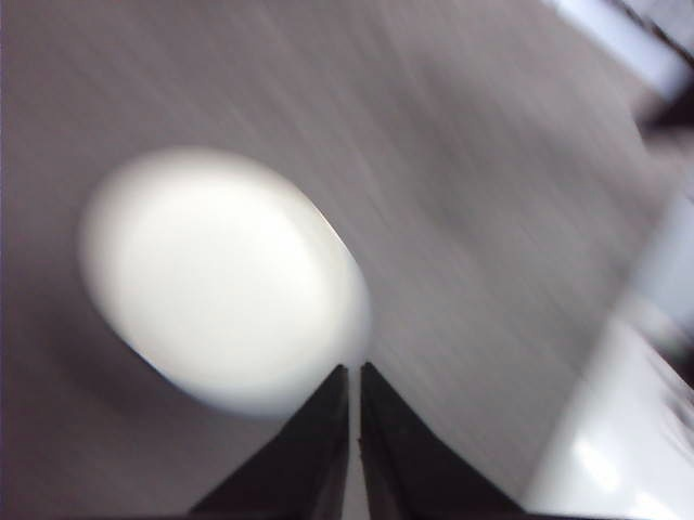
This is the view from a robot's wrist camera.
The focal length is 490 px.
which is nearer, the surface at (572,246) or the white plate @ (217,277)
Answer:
The white plate @ (217,277) is nearer.
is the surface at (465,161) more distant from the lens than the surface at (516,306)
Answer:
Yep.
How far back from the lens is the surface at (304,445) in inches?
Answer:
Somewhere near 3.3in.
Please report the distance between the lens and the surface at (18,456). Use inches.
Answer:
I'd say 12.5in.
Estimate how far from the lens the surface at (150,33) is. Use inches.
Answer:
Somewhere near 22.0in.
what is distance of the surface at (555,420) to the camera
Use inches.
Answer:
It's about 18.0in away.
